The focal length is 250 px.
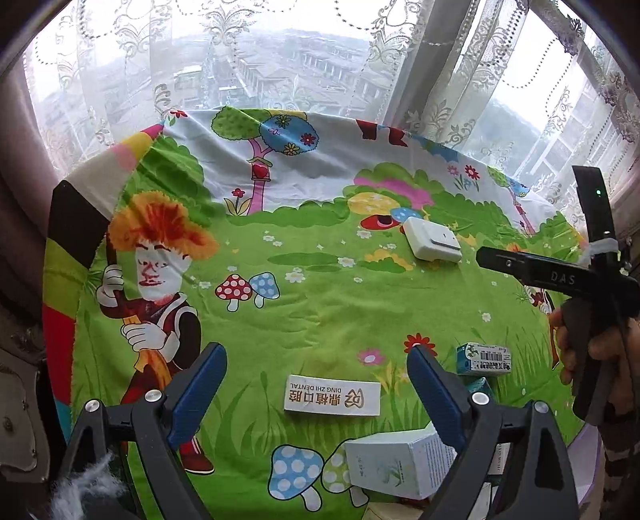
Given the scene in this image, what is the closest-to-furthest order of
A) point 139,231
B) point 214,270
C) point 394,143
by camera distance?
point 139,231
point 214,270
point 394,143

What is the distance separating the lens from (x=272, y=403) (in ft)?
0.61

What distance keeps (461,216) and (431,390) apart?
0.41 meters

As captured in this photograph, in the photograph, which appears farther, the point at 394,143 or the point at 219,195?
the point at 394,143

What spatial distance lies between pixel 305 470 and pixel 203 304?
0.18m

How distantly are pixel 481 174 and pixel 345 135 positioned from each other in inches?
13.27

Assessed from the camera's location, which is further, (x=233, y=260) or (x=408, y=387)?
(x=233, y=260)

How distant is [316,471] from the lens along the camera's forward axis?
156mm

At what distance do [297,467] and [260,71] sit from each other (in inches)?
19.68

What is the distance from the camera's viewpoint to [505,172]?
0.46 meters

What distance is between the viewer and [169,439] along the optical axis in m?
0.05

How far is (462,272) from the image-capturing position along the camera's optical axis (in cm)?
30.8

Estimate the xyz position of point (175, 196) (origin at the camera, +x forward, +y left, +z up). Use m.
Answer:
(0.234, 0.157, 0.091)

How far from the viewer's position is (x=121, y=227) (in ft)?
0.53

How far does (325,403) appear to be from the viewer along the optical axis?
177 mm

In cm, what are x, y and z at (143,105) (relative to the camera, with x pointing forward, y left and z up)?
(25.1, 28.0, 27.8)

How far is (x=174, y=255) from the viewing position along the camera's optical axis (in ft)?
0.74

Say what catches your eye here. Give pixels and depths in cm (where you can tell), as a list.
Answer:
- green cartoon-print cloth (320, 304): 24.5 cm
- barcoded green-white box (484, 358): 21.0 cm
- window (320, 60)
